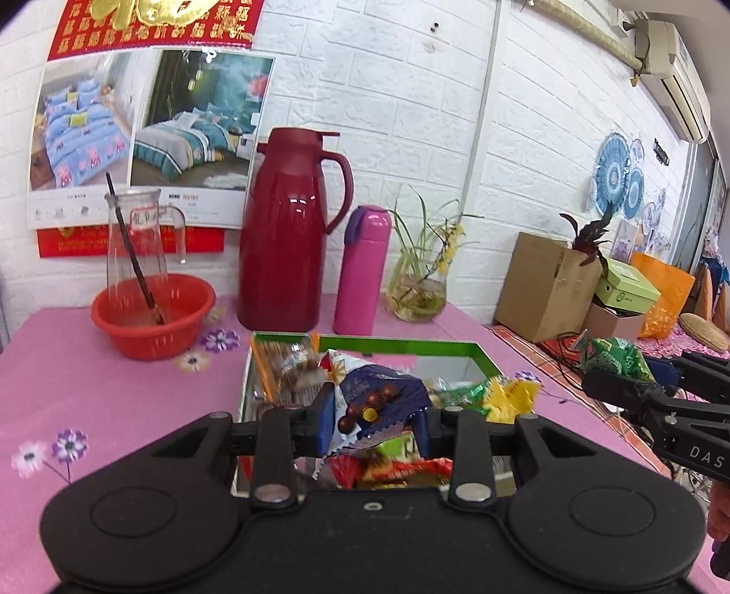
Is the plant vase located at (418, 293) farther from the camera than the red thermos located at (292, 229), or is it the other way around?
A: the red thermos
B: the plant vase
B
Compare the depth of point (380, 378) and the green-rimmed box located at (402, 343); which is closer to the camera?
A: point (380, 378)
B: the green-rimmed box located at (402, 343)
A
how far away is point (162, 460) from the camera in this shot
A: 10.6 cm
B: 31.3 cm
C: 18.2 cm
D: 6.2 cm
D
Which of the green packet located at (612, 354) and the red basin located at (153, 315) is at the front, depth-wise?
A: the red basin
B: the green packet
B
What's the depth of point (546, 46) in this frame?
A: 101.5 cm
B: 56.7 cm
B
